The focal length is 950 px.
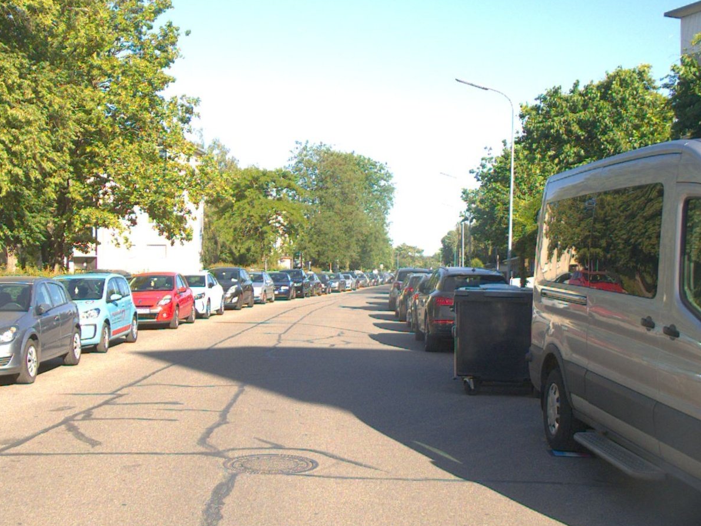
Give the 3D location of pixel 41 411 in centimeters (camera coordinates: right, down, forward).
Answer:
(-344, 158, 1034)

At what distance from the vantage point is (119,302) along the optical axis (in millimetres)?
18844

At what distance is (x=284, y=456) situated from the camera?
8.01 metres

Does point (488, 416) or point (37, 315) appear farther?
point (37, 315)

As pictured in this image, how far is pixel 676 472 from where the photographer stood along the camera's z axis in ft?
20.5

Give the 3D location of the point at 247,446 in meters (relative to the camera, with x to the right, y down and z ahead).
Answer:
(-0.91, 1.54, 8.33)

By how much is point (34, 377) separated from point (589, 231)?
27.7 ft

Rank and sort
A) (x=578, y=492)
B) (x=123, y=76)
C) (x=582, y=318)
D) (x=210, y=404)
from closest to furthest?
1. (x=578, y=492)
2. (x=582, y=318)
3. (x=210, y=404)
4. (x=123, y=76)

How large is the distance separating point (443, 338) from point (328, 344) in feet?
8.26

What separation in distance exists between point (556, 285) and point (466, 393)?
3838 mm

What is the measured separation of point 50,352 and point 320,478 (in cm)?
796

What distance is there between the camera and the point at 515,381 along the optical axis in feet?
40.1

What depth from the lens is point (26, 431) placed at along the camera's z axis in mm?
9110

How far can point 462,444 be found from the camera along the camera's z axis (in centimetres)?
874

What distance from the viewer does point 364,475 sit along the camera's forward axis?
7322mm

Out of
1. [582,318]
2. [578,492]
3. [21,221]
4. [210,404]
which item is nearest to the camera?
[578,492]

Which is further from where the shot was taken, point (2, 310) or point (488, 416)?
point (2, 310)

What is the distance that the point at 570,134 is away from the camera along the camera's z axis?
3000 centimetres

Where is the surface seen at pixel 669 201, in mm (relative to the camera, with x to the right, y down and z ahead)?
(2107, -392, 6471)

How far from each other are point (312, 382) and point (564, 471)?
591 centimetres

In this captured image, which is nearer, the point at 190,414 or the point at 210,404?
the point at 190,414

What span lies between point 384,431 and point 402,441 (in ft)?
1.93

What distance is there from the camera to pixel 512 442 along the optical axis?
349 inches
